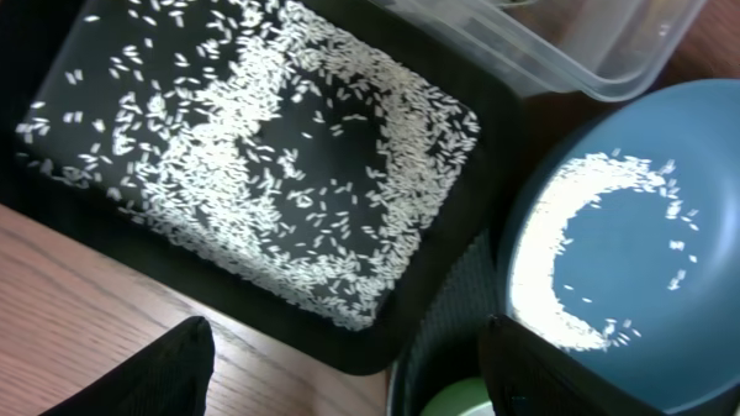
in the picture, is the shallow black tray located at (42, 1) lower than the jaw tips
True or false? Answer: false
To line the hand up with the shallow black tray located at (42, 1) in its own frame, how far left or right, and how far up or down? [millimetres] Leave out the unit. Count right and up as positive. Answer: [-166, +71]
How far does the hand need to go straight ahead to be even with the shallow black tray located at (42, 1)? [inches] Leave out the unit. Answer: 6.6
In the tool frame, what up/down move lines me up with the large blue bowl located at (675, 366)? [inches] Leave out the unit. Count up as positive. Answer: -5.9
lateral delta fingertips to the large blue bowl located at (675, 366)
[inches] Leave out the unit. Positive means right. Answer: +8.7
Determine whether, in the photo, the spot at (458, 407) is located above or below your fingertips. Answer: below
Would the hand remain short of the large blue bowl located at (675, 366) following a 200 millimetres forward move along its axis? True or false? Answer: false
